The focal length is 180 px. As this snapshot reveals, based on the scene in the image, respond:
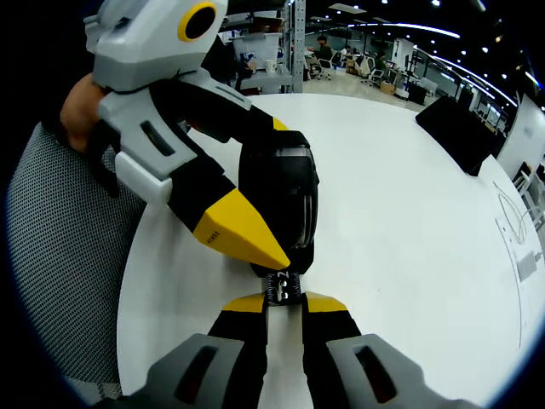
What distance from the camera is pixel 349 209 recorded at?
0.169 metres

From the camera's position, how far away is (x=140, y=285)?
0.391ft

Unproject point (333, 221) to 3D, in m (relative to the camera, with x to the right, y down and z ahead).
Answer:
(0.049, 0.012, 0.160)

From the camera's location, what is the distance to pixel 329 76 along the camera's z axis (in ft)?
10.807

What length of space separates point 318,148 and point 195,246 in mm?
193

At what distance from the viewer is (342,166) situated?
209 mm

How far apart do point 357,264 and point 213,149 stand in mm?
234

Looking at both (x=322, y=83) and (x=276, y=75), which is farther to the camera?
(x=322, y=83)

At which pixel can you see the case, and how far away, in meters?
[285, 192], 0.086 meters

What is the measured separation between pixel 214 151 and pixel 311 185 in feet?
0.656

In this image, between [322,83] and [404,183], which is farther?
[322,83]

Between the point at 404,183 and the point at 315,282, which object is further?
the point at 404,183

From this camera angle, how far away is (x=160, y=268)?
13.2cm

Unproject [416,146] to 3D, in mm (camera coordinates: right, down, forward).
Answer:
(262, -118, 257)

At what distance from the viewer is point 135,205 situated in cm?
18.1

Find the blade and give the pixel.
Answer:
(281, 287)

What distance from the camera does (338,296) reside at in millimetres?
119

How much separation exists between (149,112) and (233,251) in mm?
88

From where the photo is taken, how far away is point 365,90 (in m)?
2.961
